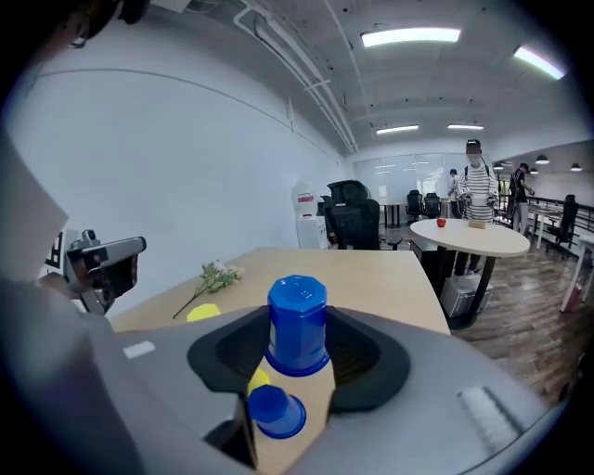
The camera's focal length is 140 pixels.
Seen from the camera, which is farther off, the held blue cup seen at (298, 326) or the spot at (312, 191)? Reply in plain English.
That would be the spot at (312, 191).

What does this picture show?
A gripper with dark fingers is around a blue cup-like object above a light wooden table in a large office-like room.

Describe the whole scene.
In the foreground, a gripper is around a blue, faceted cup-like object, with another blue one below it, some yellow objects and a sprig of flowers on a light wooden table. Behind it are a black office chair, a white water dispenser and a round table with a small red object on it. People stand further back in the room, which has a white wall, a wood-look floor and bright ceiling lights.

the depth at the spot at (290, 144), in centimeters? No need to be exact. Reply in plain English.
Looks like 172 cm.

